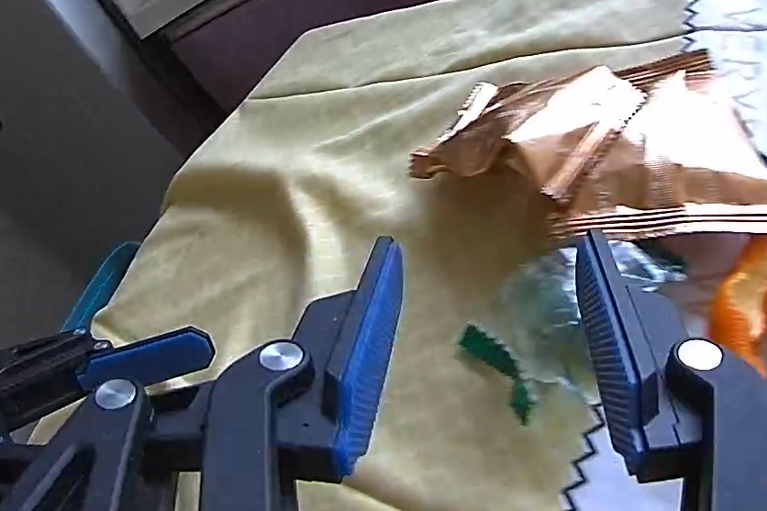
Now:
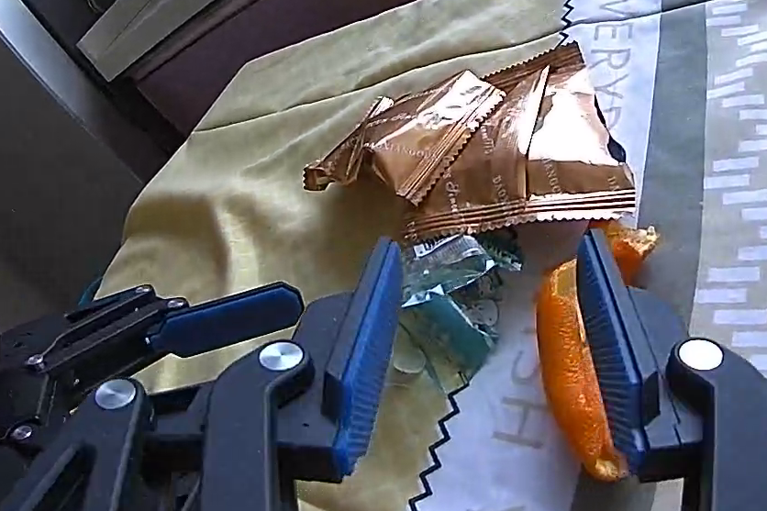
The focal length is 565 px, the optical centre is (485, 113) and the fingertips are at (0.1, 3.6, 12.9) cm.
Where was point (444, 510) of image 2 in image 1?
out of view
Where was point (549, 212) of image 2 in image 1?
[709, 222]
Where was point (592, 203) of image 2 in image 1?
[753, 216]
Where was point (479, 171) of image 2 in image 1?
[631, 174]
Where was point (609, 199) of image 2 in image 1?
out of view
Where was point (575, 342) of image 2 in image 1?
[751, 355]
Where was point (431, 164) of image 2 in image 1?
[578, 163]
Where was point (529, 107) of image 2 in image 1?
[668, 112]
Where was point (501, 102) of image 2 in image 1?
[642, 103]
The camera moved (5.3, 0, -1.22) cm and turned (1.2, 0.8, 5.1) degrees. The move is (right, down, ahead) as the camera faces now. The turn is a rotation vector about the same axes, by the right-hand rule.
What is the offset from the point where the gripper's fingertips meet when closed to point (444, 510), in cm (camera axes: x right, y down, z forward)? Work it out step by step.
Match in image 1: out of view, so can't triangulate
Depth by eye ≈ 14.0 cm
Right of the camera ≈ -1.3 cm
Down from the camera ≈ 12.0 cm
From the fingertips = (right, down, depth) - fingertips = (-1.3, 12.0, 14.0) - (0.1, 3.6, 12.9) = (-1.4, 8.4, 1.1) cm
Between the fingers? no
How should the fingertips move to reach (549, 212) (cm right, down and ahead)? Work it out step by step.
Match in image 1: (709, 222)
Lens distortion: too large to triangulate
Depth by eye ≈ 18.2 cm
Right of the camera = (x - centre x) * depth / focal length = (549 - 485) * 18.2 / 565 = 2.1 cm
Down from the camera = (y - centre y) * depth / focal length = (212 - 113) * 18.2 / 565 = 3.2 cm
From the fingertips = (right, down, depth) - fingertips = (2.1, 3.2, 18.2) - (0.1, 3.6, 12.9) = (2.0, -0.4, 5.3) cm
Between the fingers? no
